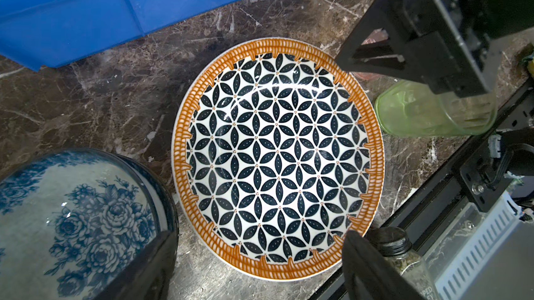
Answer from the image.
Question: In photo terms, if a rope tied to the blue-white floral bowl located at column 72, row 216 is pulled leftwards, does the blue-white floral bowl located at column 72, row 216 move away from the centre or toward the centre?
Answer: Away from the centre

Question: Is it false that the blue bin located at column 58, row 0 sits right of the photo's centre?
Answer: Yes

